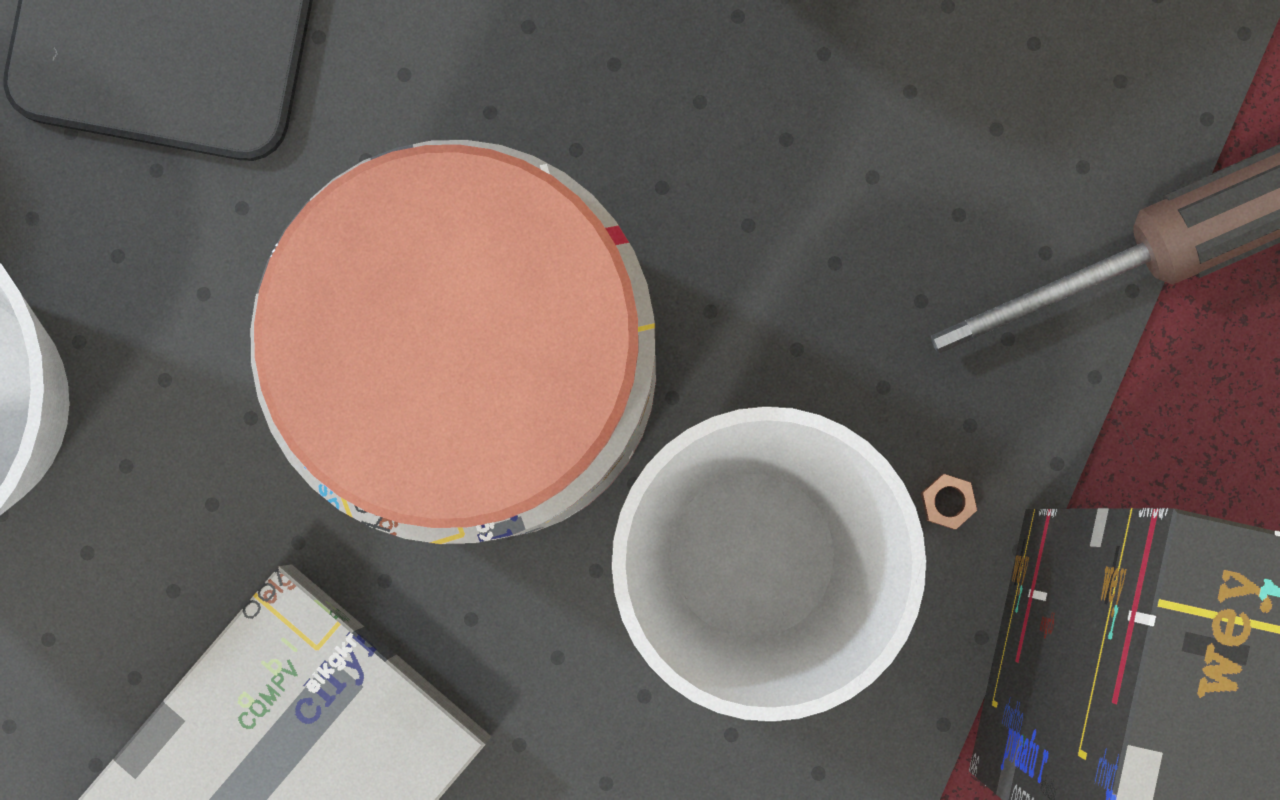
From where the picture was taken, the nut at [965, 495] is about 682 mm away.
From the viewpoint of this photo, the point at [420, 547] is 689 mm away.
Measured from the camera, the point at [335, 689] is 662 mm away.
